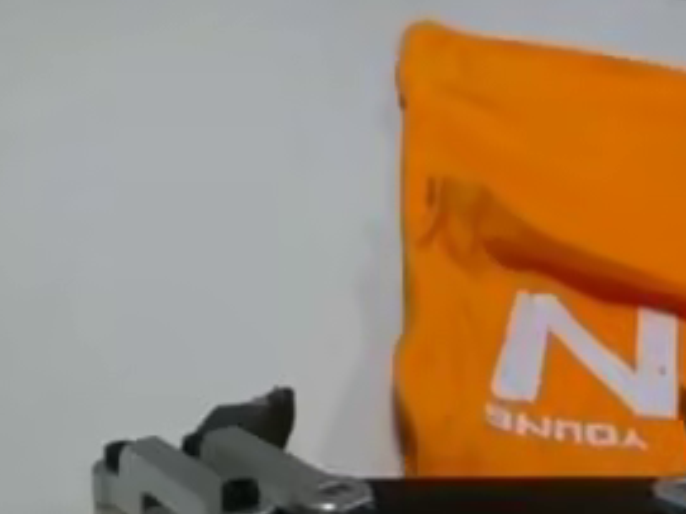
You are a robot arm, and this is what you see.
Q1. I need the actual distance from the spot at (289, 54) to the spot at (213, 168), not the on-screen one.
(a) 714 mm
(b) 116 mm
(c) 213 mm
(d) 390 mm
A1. b

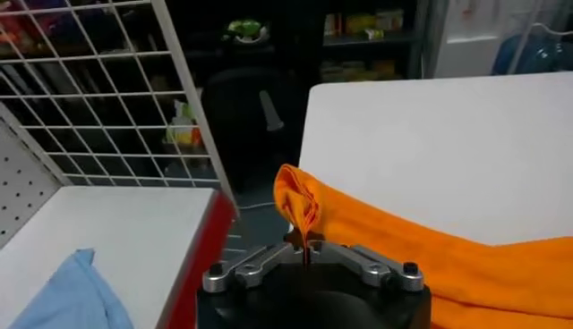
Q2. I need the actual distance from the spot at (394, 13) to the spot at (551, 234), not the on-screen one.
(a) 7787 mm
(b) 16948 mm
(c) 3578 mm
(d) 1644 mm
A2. d

